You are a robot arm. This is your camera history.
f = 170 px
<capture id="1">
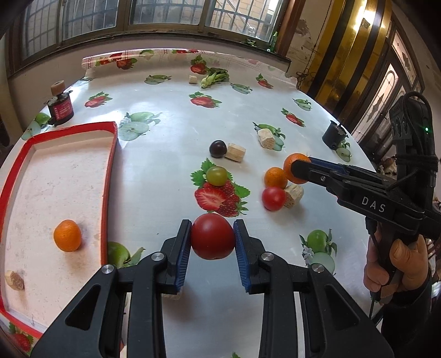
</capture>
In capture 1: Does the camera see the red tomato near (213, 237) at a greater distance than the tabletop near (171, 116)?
no
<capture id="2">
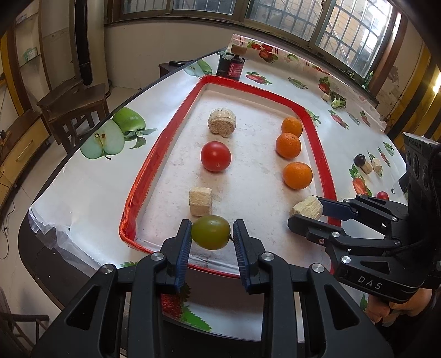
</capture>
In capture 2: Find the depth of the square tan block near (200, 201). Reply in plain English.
Close to 5.4 inches.
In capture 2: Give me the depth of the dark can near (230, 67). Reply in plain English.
Somewhere near 12.3 inches.
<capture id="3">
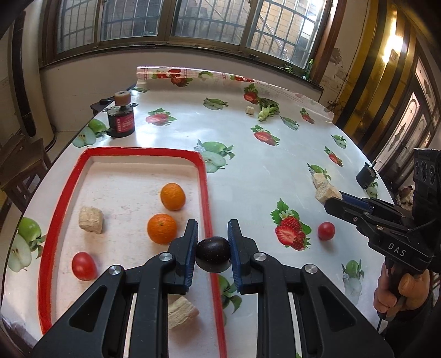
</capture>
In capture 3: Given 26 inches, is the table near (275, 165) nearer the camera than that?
yes
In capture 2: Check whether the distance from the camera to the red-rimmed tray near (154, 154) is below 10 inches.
yes
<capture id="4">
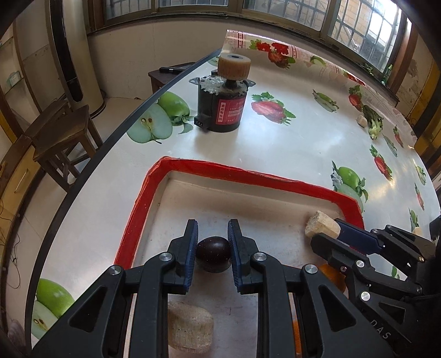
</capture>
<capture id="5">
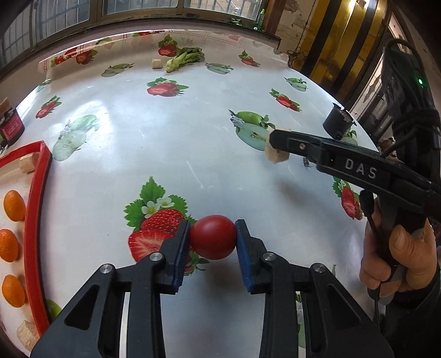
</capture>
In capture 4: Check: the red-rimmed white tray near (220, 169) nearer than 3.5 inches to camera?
no
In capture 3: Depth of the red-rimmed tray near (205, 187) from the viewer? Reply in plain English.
The depth is 9.0 inches.
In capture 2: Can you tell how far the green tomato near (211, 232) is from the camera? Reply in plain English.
4.3 inches.
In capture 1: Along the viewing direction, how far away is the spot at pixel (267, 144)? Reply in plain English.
11.6 inches.
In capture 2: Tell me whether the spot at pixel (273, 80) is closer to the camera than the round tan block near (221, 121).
no
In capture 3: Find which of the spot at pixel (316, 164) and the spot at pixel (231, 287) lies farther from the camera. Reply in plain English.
The more distant is the spot at pixel (316, 164).
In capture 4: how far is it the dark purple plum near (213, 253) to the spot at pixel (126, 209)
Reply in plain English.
Looks like 3.4 inches.
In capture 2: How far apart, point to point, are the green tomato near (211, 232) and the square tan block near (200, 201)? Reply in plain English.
Close to 1.3 inches.
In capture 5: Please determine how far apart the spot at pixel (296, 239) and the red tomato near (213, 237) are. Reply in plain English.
They're about 4.1 inches apart.
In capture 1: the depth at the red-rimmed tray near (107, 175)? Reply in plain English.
It's 6.5 inches away.
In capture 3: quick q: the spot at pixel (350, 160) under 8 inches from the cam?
no
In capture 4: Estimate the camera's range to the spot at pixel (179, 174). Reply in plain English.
6.0 inches.
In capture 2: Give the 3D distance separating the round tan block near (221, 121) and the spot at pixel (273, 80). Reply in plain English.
They're about 14.4 inches apart.
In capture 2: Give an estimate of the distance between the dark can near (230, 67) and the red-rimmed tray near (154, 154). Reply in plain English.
They're about 11.5 inches apart.
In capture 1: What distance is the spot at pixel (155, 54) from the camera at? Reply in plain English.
The depth is 15.5 inches.
